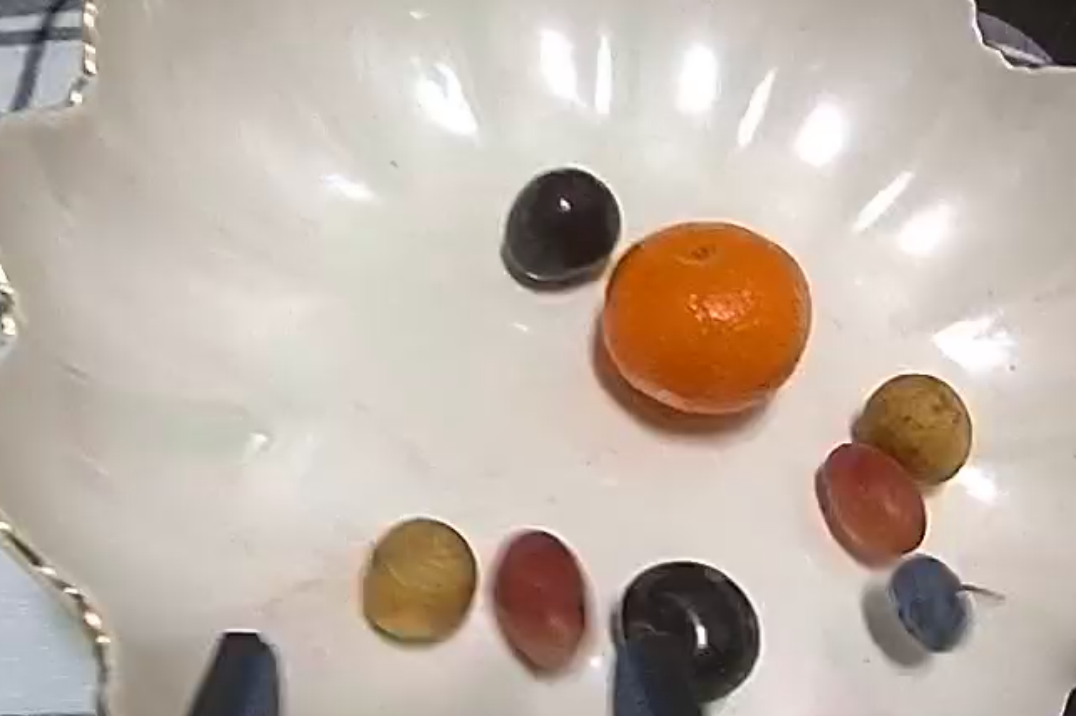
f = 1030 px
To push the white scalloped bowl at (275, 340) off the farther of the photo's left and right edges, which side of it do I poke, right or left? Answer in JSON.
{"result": "left"}

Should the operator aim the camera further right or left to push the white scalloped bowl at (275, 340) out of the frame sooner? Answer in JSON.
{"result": "right"}

